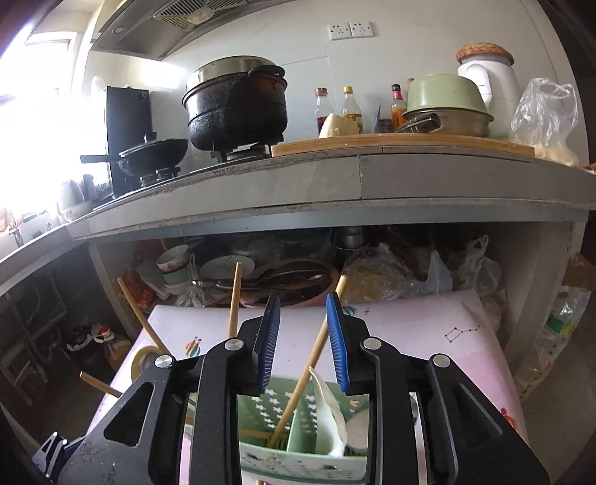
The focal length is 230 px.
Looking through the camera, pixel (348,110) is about 664 mm away.
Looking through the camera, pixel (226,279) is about 523 mm away.
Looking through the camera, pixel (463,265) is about 450 mm away.
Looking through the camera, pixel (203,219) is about 354 mm away.
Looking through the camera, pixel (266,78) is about 414 mm away.
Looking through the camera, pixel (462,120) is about 315 mm away.
